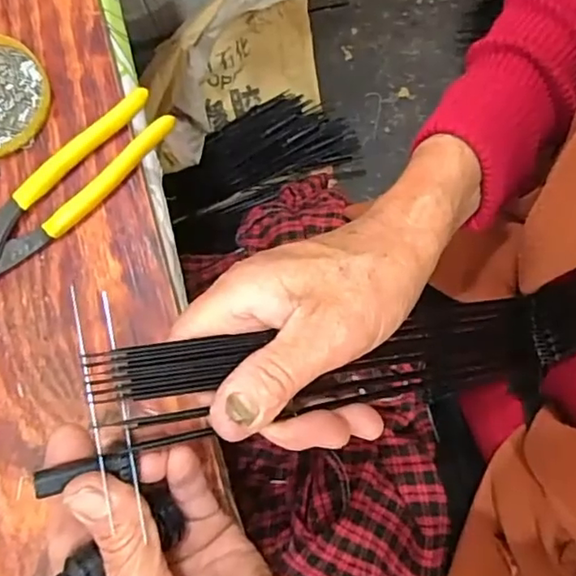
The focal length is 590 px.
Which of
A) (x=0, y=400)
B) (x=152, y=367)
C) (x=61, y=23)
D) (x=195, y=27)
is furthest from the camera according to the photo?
(x=195, y=27)

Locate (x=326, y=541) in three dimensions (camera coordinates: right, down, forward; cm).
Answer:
(3.1, 19.8, 47.8)

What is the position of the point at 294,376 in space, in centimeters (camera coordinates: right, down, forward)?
(0.3, 3.5, 24.1)

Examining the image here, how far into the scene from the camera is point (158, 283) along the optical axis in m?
0.374

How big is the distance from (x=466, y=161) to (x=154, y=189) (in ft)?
0.723

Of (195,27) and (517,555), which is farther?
(195,27)

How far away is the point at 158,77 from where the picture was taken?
95.1 centimetres

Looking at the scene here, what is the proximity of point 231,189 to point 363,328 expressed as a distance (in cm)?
92.5

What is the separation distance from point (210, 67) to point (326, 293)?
981 mm

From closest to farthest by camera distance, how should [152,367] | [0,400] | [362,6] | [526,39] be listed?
[152,367]
[526,39]
[0,400]
[362,6]

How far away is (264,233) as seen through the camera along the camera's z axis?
1.928ft

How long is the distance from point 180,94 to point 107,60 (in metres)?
0.738

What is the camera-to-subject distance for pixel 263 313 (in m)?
0.248

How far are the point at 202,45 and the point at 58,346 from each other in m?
0.836

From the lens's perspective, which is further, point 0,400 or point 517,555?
point 517,555

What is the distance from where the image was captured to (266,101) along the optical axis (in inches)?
45.81

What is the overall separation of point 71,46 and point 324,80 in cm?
84.5

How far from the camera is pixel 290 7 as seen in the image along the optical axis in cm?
113.0

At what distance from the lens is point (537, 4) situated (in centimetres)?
29.7

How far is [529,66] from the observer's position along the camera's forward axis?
290 millimetres

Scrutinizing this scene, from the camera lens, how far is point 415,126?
1.177 meters

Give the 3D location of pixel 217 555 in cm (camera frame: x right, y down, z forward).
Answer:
(-3.1, 11.8, 27.1)

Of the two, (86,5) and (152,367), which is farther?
(86,5)
